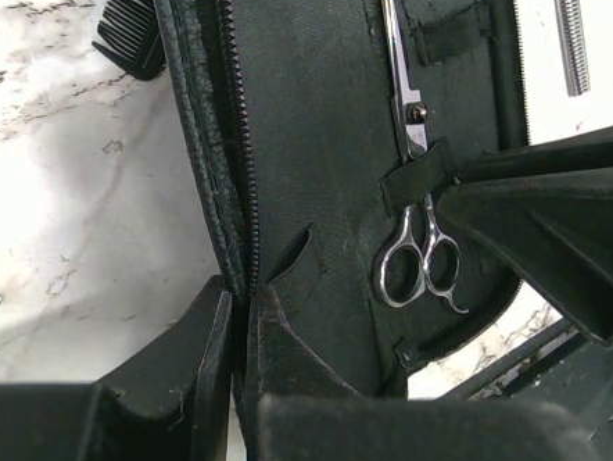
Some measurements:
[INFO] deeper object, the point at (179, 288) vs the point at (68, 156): the point at (179, 288)
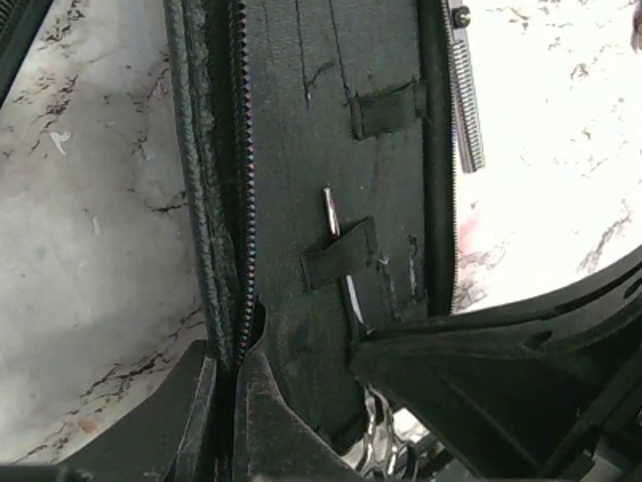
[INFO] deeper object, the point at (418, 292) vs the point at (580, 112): the point at (580, 112)
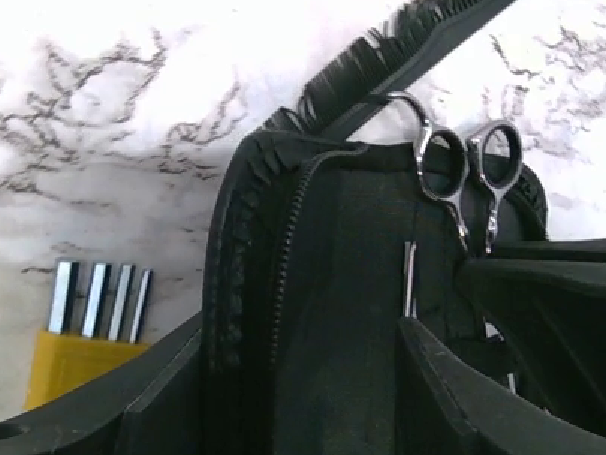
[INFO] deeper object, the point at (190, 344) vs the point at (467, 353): the point at (467, 353)
